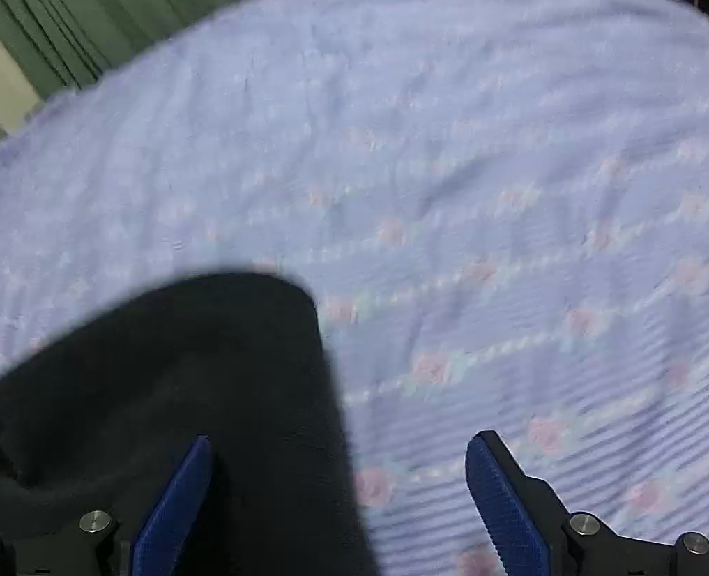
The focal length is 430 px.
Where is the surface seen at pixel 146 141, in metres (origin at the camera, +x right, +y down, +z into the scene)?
(-0.262, -0.192, 0.483)

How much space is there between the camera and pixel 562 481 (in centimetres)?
16.3

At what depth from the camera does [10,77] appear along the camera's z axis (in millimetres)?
1463

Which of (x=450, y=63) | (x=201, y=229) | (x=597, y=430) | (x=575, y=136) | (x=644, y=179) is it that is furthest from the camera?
(x=450, y=63)

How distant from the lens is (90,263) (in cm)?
36.1

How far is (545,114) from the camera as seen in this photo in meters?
0.308

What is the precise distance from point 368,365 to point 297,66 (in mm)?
409

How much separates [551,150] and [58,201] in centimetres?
59.5

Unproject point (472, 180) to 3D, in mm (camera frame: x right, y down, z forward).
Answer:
(81, -74, 284)

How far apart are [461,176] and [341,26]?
0.399m

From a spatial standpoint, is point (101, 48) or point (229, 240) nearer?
point (229, 240)

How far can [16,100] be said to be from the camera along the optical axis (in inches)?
59.98

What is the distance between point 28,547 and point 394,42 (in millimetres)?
538

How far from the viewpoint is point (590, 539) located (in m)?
0.064

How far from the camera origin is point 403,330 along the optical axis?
0.761 ft

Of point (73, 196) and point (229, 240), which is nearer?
point (229, 240)

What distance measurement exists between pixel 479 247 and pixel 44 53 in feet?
7.421

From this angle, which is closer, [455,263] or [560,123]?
[455,263]

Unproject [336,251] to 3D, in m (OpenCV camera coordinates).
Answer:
(-0.012, -0.024, 0.278)

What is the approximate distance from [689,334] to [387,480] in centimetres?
18.0

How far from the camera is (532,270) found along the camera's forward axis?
23.2cm

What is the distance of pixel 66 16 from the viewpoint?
4.412 ft

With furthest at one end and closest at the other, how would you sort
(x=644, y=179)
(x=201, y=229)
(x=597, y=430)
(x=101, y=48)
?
(x=101, y=48) > (x=201, y=229) > (x=644, y=179) > (x=597, y=430)
